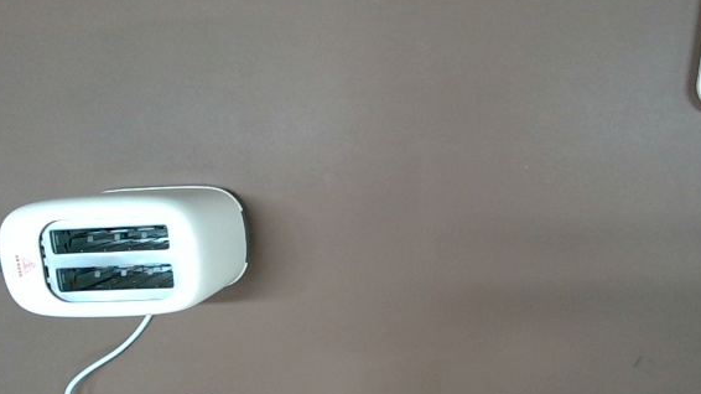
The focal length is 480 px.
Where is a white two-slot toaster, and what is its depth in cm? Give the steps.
Location: (121, 255)
Opposite edges: (119, 190), (128, 316)
Size in pixels = √((128 − 119)² + (316 − 190)²) = 126 px
Actual size ≈ 13.9 cm
Depth = focal length × actual size ÷ size in pixels = 480 × 13.9 ÷ 126 = 53.0 cm
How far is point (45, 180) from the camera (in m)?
0.65
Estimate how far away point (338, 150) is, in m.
0.63
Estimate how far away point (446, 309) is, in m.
0.66
